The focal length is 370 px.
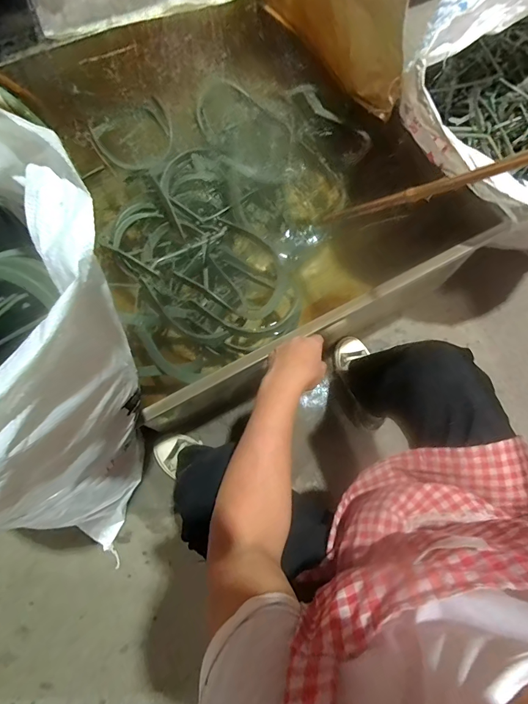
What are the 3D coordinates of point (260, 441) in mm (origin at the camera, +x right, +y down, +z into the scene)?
(-4, 96, 393)

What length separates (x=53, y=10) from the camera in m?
0.830

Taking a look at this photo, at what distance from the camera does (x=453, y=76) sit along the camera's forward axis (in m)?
0.834

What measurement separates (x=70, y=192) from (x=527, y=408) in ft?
3.378

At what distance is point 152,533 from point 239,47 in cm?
118.1

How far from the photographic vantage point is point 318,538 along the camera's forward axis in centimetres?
44.6

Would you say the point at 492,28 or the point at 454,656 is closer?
the point at 454,656

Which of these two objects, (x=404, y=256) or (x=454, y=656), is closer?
(x=454, y=656)

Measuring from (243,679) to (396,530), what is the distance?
9.22 inches

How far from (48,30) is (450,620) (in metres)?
1.243

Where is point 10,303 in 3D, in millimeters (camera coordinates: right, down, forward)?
(-252, -48, 361)

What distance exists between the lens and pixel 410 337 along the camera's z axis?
0.923 m

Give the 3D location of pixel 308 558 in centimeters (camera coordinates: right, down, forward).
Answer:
(5.1, 24.0, 42.3)

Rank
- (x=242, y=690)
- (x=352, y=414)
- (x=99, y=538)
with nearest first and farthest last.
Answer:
(x=242, y=690) → (x=99, y=538) → (x=352, y=414)

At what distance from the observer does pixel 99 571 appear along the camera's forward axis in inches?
33.10

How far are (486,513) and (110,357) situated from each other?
43.3cm

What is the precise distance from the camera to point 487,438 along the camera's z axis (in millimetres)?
438

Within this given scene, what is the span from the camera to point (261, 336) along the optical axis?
0.735 m

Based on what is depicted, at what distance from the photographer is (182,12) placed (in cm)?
91.4

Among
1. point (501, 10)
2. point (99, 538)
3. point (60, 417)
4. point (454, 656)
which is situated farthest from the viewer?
point (99, 538)

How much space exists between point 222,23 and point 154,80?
247 millimetres

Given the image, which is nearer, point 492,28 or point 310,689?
point 310,689

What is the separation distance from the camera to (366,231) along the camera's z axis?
2.761 feet
